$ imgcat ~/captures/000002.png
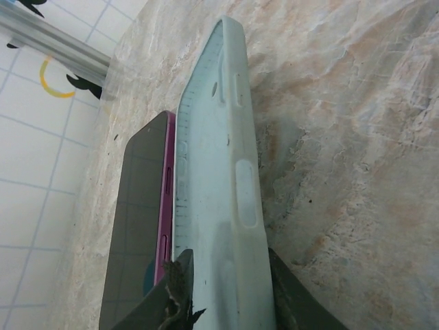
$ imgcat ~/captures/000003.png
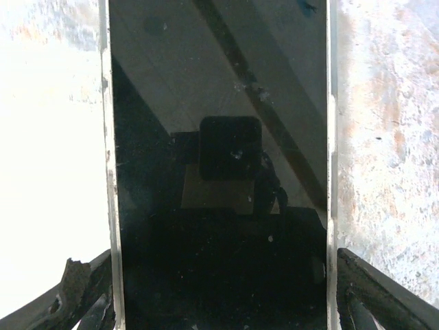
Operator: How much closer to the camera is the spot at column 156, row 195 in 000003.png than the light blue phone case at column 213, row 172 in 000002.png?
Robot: 3.2cm
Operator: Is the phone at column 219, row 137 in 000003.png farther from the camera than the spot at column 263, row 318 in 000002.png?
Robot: yep
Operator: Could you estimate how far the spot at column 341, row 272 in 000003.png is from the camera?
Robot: approximately 8.6cm
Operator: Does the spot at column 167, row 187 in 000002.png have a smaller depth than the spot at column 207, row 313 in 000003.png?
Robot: nope
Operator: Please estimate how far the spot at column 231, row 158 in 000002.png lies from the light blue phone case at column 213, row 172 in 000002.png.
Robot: approximately 4.5cm
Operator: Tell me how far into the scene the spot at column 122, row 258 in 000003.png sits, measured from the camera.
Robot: approximately 9.5cm
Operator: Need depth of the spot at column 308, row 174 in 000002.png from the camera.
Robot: approximately 10.1cm
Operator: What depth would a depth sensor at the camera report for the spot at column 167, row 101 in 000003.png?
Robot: approximately 9.3cm
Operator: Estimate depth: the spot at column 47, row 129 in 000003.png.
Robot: approximately 10.1cm
